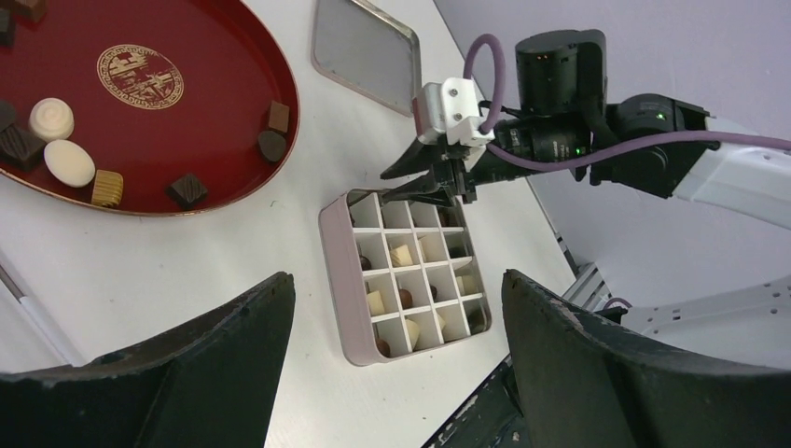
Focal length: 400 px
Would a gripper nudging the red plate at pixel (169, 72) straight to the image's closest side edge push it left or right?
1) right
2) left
2
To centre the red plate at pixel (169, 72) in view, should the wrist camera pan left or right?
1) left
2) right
1
